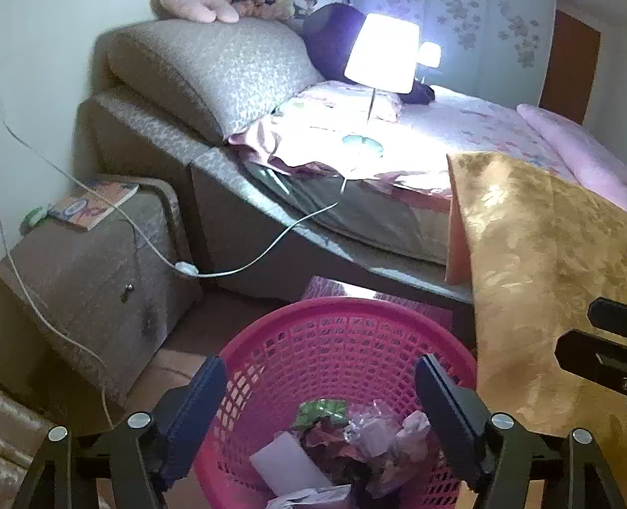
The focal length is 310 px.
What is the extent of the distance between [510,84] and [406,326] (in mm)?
3732

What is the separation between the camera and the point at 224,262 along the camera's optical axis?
0.842 metres

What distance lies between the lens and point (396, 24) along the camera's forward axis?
53.3cm

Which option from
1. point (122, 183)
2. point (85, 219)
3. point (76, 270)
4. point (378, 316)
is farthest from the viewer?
point (122, 183)

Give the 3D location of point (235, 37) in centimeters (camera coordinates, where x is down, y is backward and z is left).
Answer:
(-75.7, -84.2, 26.9)

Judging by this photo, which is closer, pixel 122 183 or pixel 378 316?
pixel 378 316

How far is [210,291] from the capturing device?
3.181ft

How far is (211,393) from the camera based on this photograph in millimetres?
94

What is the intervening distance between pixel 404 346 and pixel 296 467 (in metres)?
0.139

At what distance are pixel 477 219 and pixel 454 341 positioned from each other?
0.156m

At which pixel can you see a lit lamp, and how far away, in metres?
(382,56), 0.578 metres

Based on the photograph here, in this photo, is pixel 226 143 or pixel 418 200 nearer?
pixel 418 200

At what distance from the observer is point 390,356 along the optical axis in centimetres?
25.9

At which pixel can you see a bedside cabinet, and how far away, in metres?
[110, 270], 0.565 metres

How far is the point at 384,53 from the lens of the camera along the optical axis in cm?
57.3

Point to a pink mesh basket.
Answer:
(270, 345)

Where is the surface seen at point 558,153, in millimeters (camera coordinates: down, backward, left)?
(-487, -1001, -1088)

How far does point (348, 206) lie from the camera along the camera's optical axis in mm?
699

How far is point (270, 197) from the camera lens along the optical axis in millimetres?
726

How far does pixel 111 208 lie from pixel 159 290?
0.824ft

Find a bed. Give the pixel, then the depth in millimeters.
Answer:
(469, 126), 1075 millimeters
